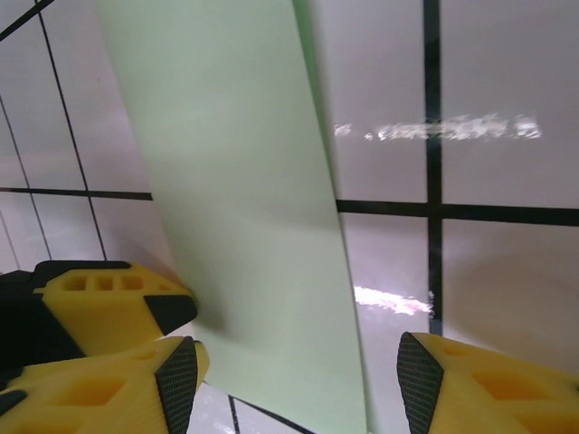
Input: What is the projected distance from the fingertips to the paper near (244, 181) along the approach direction in cm? No need to be exact. Reply in plain English.
Output: The gripper's remaining advance to be level with the paper near (244, 181) is 6 centimeters.
Input: how far left or right do the fingers have to go to be in line with the paper near (244, 181)
In cm, please. No need to be exact. Reply in plain English.
Output: Seen from the wrist camera, the paper near (244, 181) is offset from the fingertips by 2 centimeters to the left.
Input: For the gripper to line up with the paper near (244, 181), what vertical move in the gripper's own frame is needed in cm? No need to be exact. Reply in plain English.
Output: In the gripper's frame, the paper near (244, 181) sits relative to its pointing line, up or down, at 3 centimeters up.
